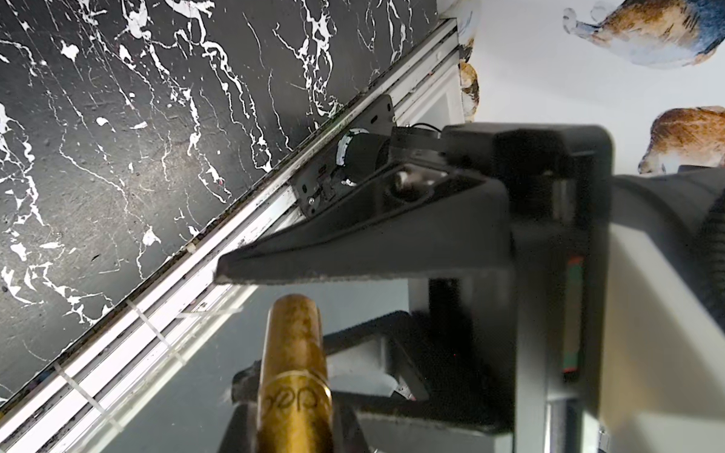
range to point 94,329:
330 mm.
point 202,140 observed depth:
363 mm.
point 42,305 depth:
288 mm.
straight-line distance point 612,103 to point 286,263:
646 mm.
point 286,263 depth (from camera):
113 mm.
